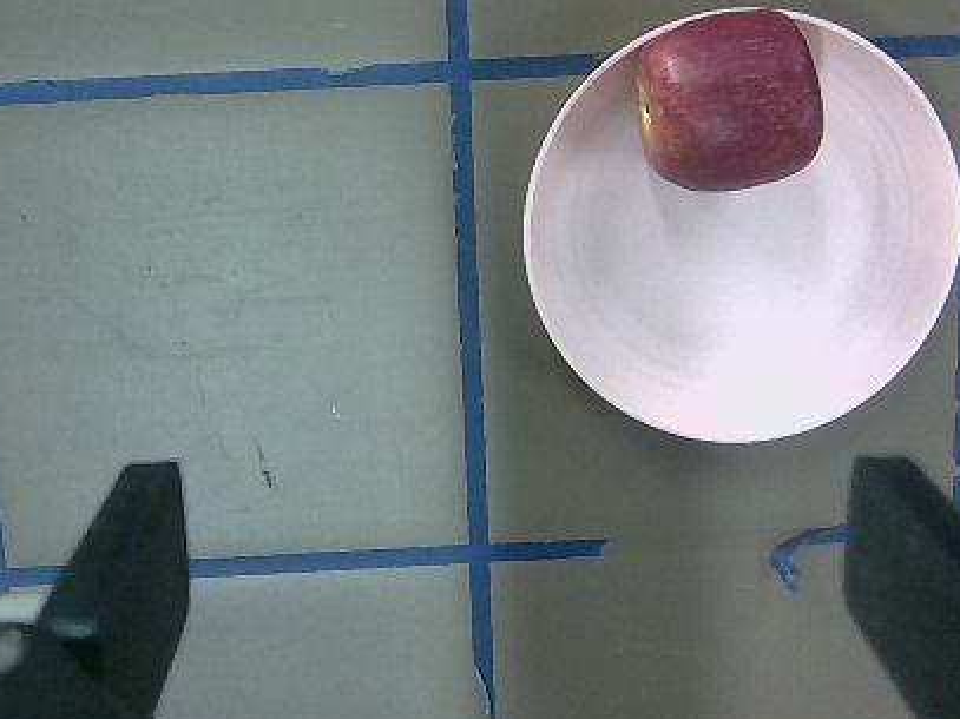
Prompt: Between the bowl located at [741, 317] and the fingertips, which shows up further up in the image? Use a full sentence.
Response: The bowl located at [741, 317] is further up in the image.

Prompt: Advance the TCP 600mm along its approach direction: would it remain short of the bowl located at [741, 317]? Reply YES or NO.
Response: NO.

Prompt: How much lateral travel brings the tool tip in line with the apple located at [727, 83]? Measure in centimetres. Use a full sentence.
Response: Lining my fingers up with the apple located at [727, 83] takes a sideways move of 9.8cm to the right.

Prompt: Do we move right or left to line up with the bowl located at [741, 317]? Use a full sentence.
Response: Relative to the gripper, the bowl located at [741, 317] is on the right.

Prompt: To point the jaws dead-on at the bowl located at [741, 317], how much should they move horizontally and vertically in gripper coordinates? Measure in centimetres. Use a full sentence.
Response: The alignment correction needed for the bowl located at [741, 317] in the tool frame is 12.6cm to the right and 8.2cm down.

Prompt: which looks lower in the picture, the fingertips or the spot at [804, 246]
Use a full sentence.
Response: The fingertips are lower in the picture.

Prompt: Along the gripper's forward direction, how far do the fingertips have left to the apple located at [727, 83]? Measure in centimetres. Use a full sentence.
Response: The fingertips would draw even with the apple located at [727, 83] after a forward move of 29.3cm.

